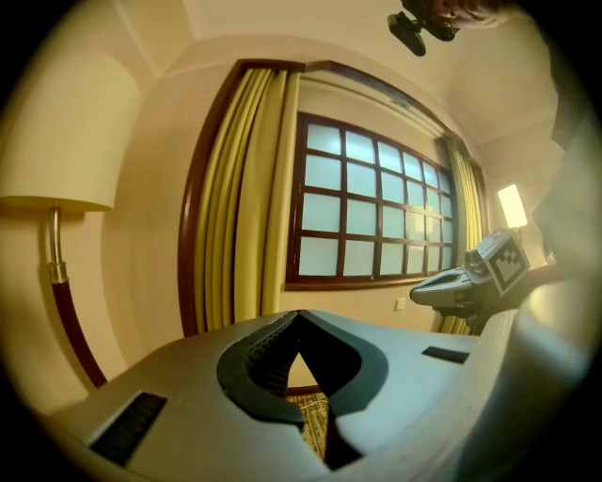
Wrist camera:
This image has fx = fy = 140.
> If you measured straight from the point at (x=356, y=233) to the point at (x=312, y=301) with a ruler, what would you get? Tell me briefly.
Roughly 50 centimeters.
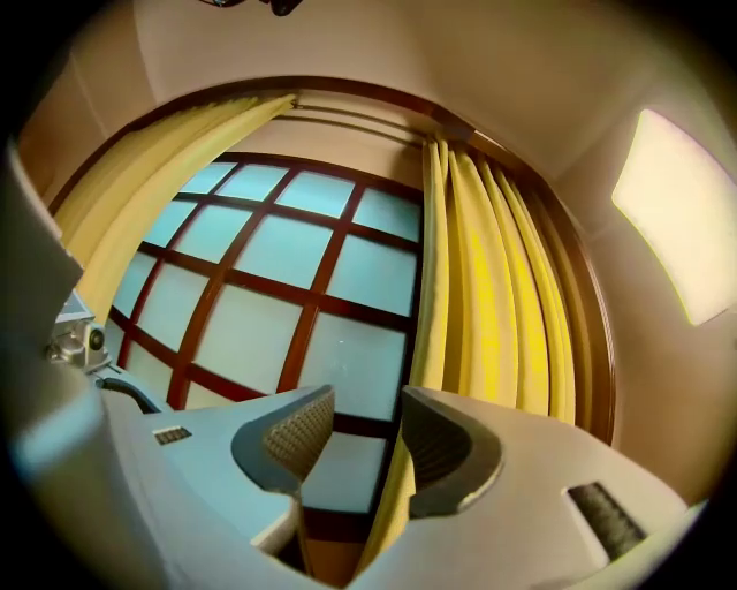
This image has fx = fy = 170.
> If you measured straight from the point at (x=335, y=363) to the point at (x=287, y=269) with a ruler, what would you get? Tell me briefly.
Roughly 27 centimeters.
